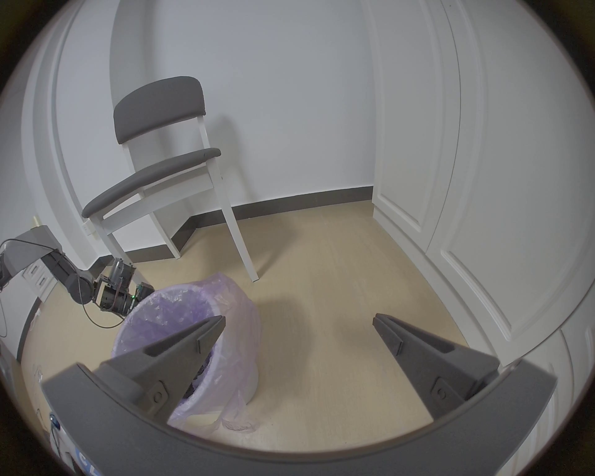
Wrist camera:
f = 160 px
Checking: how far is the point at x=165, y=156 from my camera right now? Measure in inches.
Roughly 26.3 in
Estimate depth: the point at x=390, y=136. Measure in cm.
Roughly 46.8 cm
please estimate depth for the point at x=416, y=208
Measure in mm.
Roughly 438 mm
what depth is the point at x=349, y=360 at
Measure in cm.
Roughly 31.1 cm
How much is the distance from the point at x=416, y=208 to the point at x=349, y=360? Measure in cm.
Roughly 48.0 cm
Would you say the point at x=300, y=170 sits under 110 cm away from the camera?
Yes
